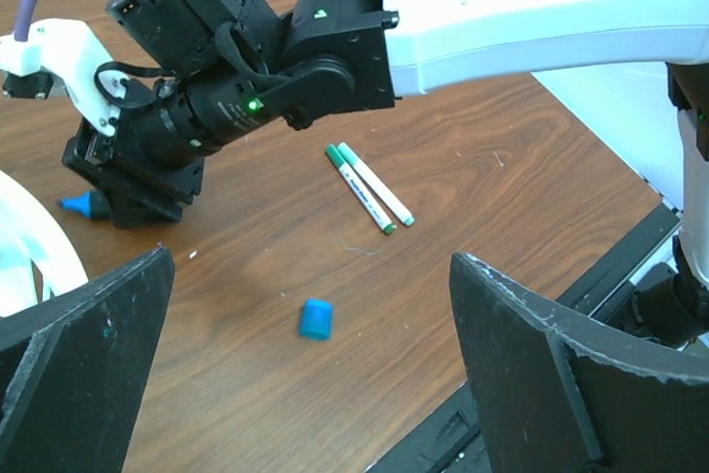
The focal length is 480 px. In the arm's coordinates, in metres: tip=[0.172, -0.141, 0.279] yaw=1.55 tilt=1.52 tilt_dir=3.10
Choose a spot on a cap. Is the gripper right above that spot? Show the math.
Cap: at (318, 311)
Spot straight below the gripper: (220, 434)
Offset right in the image: about 0.070 m
Offset up in the image: about 0.099 m
Image right, in the arm's axes = (cos(yaw), sin(yaw)) = (cos(1.55), sin(1.55)) = (0.021, 1.000)
Image up, in the arm's axes = (-sin(yaw), cos(yaw)) = (-1.000, 0.021)
Move = offset right * image right + offset up * image up = 0.070 * (0.021, 1.000) + 0.099 * (-1.000, 0.021) = (-0.098, 0.072) m
Goal = tip + move = (0.172, -0.141) + (-0.098, 0.072) = (0.074, -0.069) m
Length of the move = sqrt((-0.098)^2 + 0.072^2) = 0.122 m
Lined up (within 0.02 m)? 0.122 >= 0.02, so no
